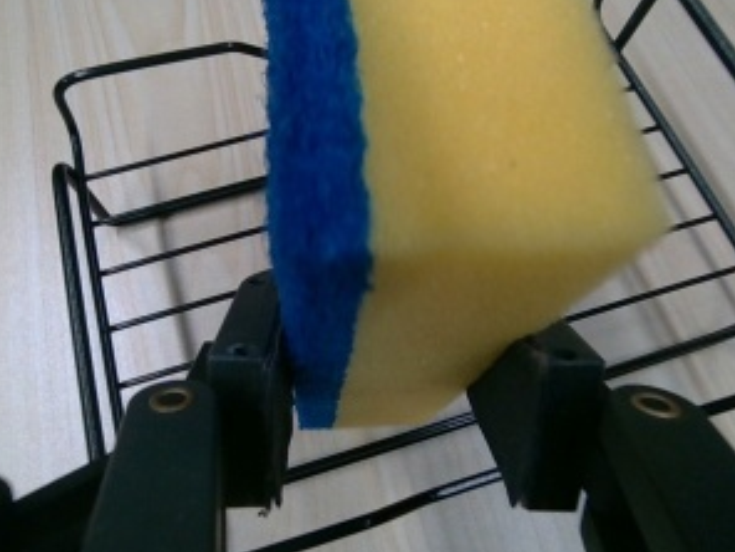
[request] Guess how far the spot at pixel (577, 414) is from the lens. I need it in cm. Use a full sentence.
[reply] The spot at pixel (577, 414) has a depth from the camera of 7.3 cm.
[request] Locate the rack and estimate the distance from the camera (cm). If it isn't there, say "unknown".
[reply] (88, 222), 16.1 cm
